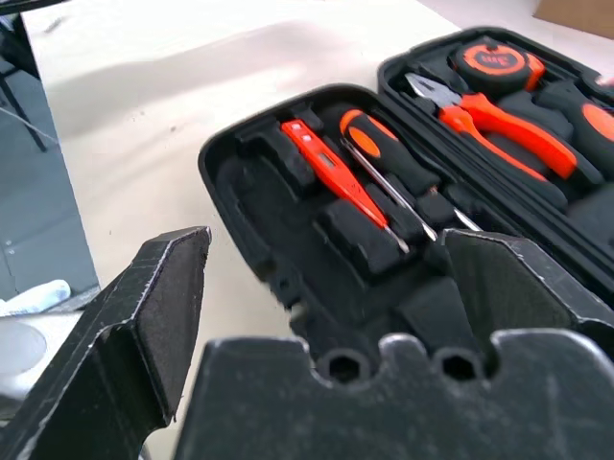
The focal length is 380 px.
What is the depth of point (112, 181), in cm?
27.0
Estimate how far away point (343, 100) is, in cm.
28.8
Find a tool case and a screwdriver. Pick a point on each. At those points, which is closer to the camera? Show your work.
Tool case: pixel (352, 289), depth ≈ 20.9 cm
Screwdriver: pixel (331, 170), depth ≈ 24.0 cm
Depths: 20.9 < 24.0
Closer to the camera: tool case
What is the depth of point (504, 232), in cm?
21.5
